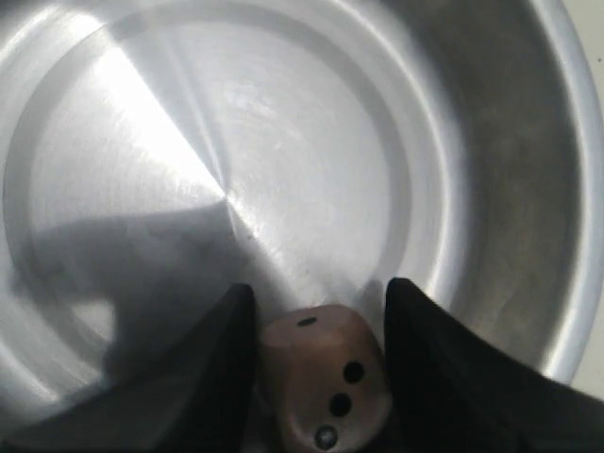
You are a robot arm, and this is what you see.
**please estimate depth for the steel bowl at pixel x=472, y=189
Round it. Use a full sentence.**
The estimated depth of the steel bowl at pixel x=472, y=189 from the camera is 14 centimeters.

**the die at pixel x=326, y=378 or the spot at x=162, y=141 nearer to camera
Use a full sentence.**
Comparing the die at pixel x=326, y=378 and the spot at x=162, y=141, the smaller distance from the camera belongs to the die at pixel x=326, y=378.

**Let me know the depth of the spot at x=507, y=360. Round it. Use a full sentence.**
The estimated depth of the spot at x=507, y=360 from the camera is 8 centimeters.

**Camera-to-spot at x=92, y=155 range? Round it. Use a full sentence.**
Looking through the camera, the spot at x=92, y=155 is about 13 centimeters away.

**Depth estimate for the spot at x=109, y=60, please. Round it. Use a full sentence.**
The distance between the camera and the spot at x=109, y=60 comes out to 13 centimeters.

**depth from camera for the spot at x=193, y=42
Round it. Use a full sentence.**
The spot at x=193, y=42 is at a depth of 14 centimeters.

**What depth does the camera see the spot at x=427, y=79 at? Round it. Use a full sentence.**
Relative to the camera, the spot at x=427, y=79 sits at a depth of 14 centimeters.

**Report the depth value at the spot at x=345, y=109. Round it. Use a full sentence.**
From where the picture was taken, the spot at x=345, y=109 is about 15 centimeters away.

